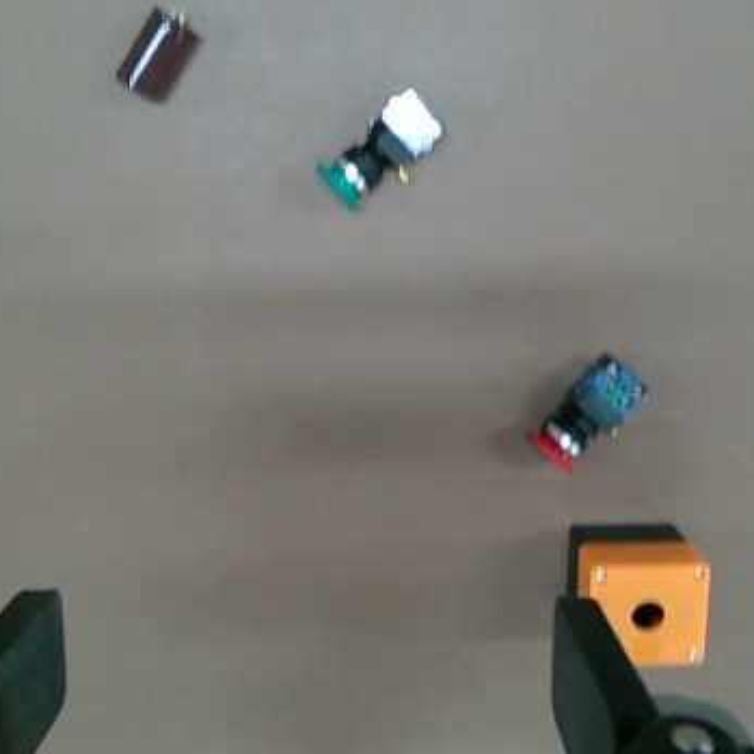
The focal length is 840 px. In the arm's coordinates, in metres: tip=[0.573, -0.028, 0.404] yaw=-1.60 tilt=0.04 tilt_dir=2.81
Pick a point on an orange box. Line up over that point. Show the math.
Orange box: at (647, 575)
Where the gripper would land: (356, 303)
Gap right in the picture ≈ 0.185 m
Gap up in the picture ≈ -0.171 m
Picture right, in the arm's axes = (cos(yaw), sin(yaw)) = (cos(-1.60), sin(-1.60)) = (-0.029, -1.000)
Picture up, in the arm's axes = (-sin(yaw), cos(yaw)) = (1.000, -0.029)
Move = gap right × picture right + gap up × picture up = 0.185 × (-0.029, -1.000) + (-0.171) × (1.000, -0.029) = (-0.176, -0.180) m
New position = tip + move = (0.573, -0.028) + (-0.176, -0.180) = (0.397, -0.208) m
Distance to move = √((-0.176)² + (-0.180)²) = 0.252 m
Lined up before the move (within 0.02 m)? 0.252 ≥ 0.02, so no
